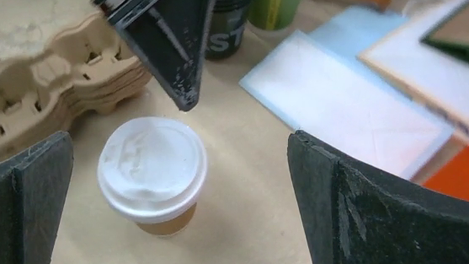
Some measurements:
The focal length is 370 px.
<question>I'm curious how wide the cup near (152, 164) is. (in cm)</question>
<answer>That'd be about 8.2 cm.</answer>
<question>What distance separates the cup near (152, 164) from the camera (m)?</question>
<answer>Maybe 0.275 m.</answer>
